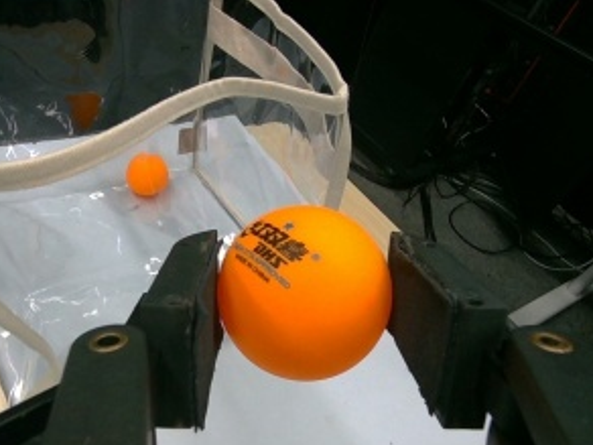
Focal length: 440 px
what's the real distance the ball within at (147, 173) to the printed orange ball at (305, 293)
0.373 m.
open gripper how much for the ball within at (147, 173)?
0.040 m.
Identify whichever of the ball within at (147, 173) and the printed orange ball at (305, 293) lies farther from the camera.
The ball within.
